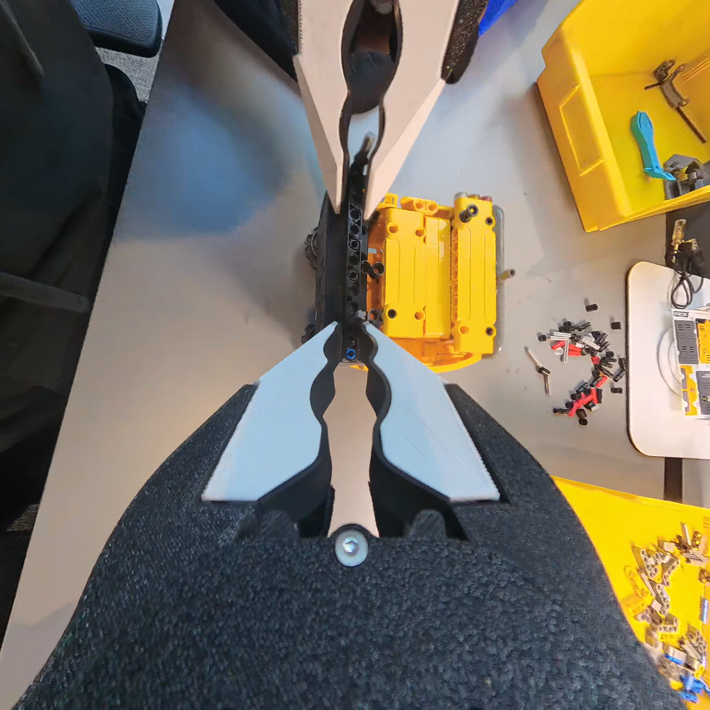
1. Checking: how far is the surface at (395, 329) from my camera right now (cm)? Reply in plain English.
The surface at (395, 329) appears at a camera distance of 16.3 centimetres.
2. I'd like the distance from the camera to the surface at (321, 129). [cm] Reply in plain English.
Seen from the camera, the surface at (321, 129) lies at a depth of 13.7 centimetres.
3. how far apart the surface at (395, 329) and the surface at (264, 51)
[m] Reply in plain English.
The 3D distance between the surface at (395, 329) and the surface at (264, 51) comes to 0.294 metres.
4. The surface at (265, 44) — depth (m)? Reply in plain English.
The range from the camera to the surface at (265, 44) is 0.259 metres.
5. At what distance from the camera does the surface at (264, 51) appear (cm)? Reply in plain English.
The camera is separated from the surface at (264, 51) by 26.5 centimetres.
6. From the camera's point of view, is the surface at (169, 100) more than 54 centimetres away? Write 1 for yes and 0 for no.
0
